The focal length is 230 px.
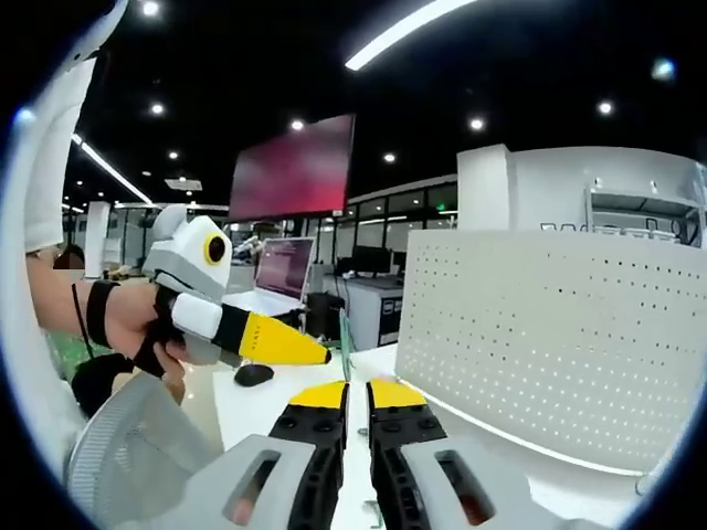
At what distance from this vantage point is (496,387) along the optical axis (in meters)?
0.325

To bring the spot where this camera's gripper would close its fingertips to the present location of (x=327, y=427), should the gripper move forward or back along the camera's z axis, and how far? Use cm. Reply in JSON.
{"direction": "back", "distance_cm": 6.2}

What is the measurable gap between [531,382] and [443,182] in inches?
154.12

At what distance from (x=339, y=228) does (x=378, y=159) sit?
2.093m

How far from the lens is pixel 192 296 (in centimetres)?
11.3

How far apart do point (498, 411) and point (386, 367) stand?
35.0 centimetres

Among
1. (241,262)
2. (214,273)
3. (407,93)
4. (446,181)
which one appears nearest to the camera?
(214,273)

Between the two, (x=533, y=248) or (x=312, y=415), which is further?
(x=533, y=248)

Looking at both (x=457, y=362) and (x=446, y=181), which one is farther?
(x=446, y=181)

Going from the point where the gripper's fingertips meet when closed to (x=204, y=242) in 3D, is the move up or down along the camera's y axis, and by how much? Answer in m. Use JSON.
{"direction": "up", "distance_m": 0.080}

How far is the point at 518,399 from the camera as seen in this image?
0.284 meters

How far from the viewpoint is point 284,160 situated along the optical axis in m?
0.743

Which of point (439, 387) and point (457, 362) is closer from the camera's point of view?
point (457, 362)

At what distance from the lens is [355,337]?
262.5 centimetres

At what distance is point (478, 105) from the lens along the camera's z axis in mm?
1871

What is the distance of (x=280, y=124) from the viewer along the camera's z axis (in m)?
2.654

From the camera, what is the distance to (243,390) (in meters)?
0.421

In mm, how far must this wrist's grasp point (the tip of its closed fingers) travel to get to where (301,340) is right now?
46

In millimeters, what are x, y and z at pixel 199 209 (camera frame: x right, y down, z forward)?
(-4054, -1640, 4857)

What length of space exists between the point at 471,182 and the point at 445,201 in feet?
3.653

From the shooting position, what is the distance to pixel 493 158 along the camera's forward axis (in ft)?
7.229

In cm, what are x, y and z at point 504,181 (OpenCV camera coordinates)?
(167.0, -103.7, 212.1)

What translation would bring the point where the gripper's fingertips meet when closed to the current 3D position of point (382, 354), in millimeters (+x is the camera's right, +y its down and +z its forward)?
(69, 203, 572)

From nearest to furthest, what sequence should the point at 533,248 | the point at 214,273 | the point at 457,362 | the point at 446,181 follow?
the point at 214,273, the point at 533,248, the point at 457,362, the point at 446,181

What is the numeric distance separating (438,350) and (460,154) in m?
3.018

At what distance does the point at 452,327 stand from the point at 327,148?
0.621 meters

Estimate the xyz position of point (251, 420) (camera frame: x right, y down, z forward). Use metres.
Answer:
(-0.192, 0.267, 0.330)
